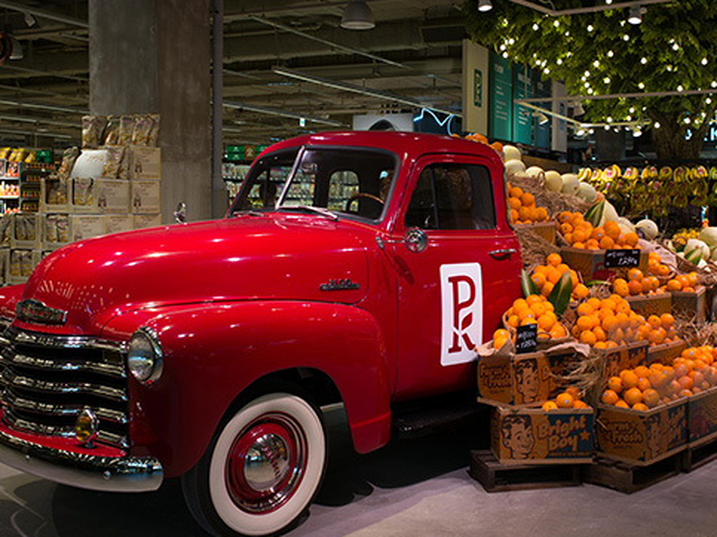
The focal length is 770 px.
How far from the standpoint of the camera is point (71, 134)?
36.0m

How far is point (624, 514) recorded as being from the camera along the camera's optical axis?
3.81m

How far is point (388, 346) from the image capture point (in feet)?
13.3

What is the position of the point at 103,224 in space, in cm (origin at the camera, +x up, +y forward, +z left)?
(39, 689, 221)

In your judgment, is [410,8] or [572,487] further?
[410,8]

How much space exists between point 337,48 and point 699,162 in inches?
354

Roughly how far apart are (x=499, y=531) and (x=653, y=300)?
2320 mm

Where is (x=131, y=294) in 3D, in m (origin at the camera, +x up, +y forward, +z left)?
(-0.11, 3.32, 0.95)

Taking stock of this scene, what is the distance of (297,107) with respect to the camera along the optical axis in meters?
29.4

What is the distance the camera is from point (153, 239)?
3.62 metres

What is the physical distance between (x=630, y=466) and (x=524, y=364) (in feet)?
2.56

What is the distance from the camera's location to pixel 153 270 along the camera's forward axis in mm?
3374

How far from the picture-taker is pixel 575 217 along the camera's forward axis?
5.66 metres

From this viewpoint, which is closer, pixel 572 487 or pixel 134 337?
pixel 134 337

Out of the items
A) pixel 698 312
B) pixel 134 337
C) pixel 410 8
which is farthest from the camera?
pixel 410 8

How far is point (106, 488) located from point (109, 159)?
15.1 feet

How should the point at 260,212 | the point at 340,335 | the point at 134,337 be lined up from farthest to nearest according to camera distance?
the point at 260,212 → the point at 340,335 → the point at 134,337

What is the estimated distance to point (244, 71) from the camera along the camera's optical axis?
71.4 ft

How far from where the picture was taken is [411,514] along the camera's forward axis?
12.7 ft

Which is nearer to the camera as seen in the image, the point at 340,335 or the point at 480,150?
the point at 340,335

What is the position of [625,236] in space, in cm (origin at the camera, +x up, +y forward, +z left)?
(23, 556, -196)

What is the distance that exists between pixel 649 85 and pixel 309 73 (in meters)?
12.2

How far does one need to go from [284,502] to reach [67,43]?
1918cm
